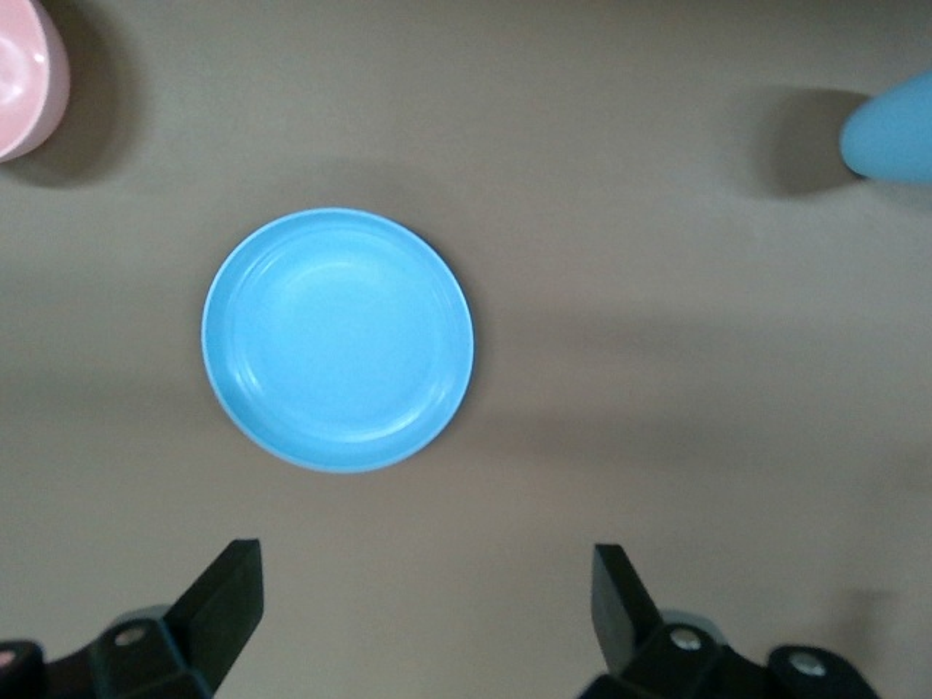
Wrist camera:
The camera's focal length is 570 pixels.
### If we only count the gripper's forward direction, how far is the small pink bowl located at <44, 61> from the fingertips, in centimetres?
roughly 19.9 cm

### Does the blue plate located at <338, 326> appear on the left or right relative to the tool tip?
left

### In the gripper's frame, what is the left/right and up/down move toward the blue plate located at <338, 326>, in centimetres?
8.6 cm left, 4.8 cm up

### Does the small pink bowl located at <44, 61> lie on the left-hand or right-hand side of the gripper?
left

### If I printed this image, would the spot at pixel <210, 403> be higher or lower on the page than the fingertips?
higher

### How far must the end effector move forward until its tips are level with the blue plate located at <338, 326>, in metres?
roughly 0.272 m

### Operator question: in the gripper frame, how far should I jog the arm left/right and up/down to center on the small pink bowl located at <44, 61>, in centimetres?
24.2 cm left, 21.2 cm up

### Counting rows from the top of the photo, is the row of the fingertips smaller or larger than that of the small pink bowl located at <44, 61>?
larger

